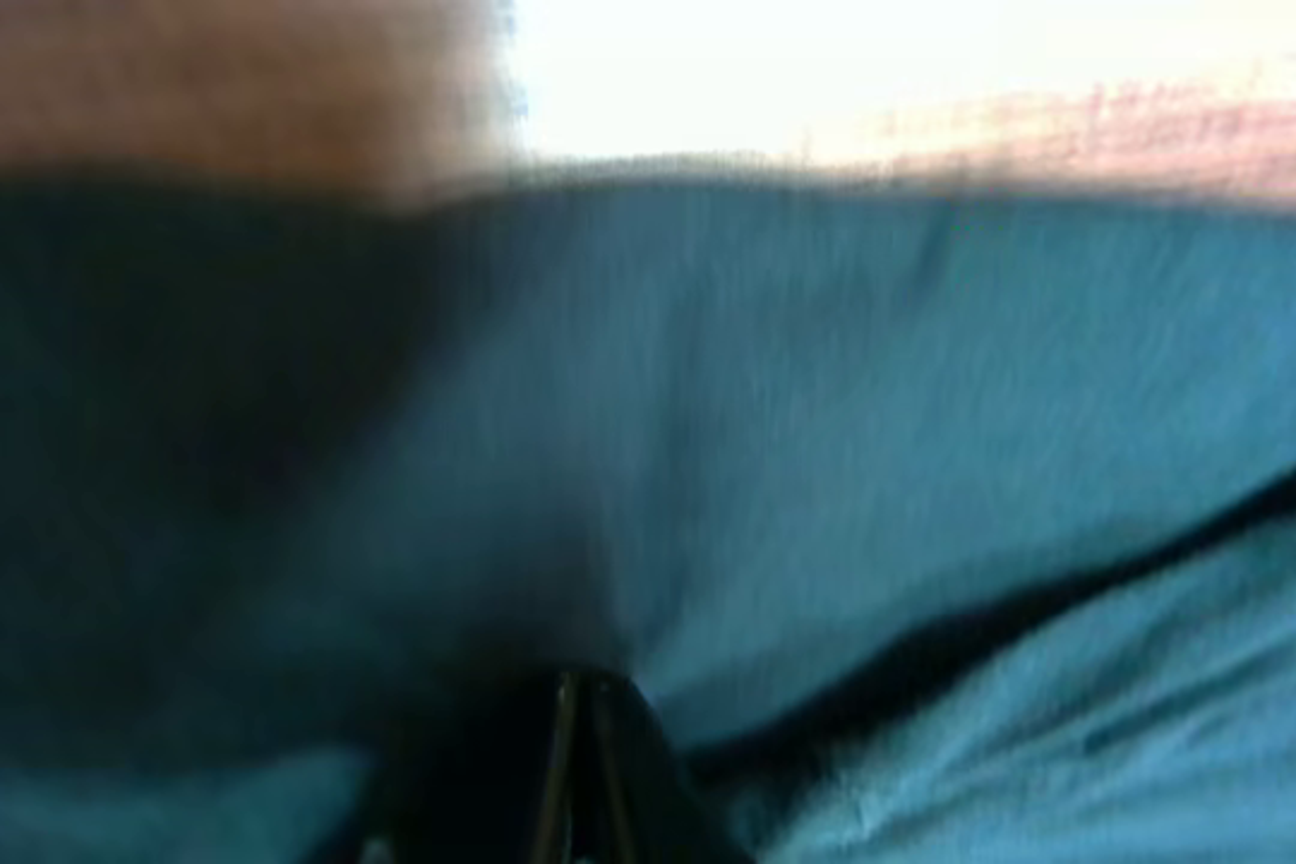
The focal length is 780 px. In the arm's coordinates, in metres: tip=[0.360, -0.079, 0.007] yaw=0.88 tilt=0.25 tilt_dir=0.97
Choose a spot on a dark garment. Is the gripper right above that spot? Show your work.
Dark garment: at (289, 464)
Going straight down, the gripper lands at: (561, 650)
Gap right in the image ≈ -0.031 m
Gap up in the image ≈ 0.029 m
Image right, in the arm's axes = (cos(yaw), sin(yaw)) = (cos(0.88), sin(0.88)) = (0.637, 0.771)
Image up, in the arm's axes = (-sin(yaw), cos(yaw)) = (-0.771, 0.637)
Move = gap right × image right + gap up × image up = -0.031 × (0.637, 0.771) + 0.029 × (-0.771, 0.637) = (-0.042, -0.005) m
Goal = tip + move = (0.360, -0.079) + (-0.042, -0.005) = (0.318, -0.084) m
Length of the move = √((-0.042)² + (-0.005)²) = 0.042 m
Lined up (within 0.02 m)? 0.042 ≥ 0.02, so no
